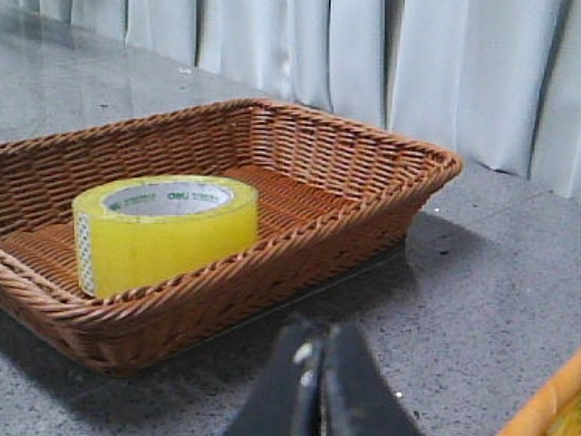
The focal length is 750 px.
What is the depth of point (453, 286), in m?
0.524
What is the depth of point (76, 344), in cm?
38.1
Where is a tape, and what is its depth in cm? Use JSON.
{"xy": [153, 228], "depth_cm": 41.5}
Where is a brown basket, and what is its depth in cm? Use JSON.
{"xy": [342, 184], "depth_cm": 63.4}
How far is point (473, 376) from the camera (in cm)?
42.9
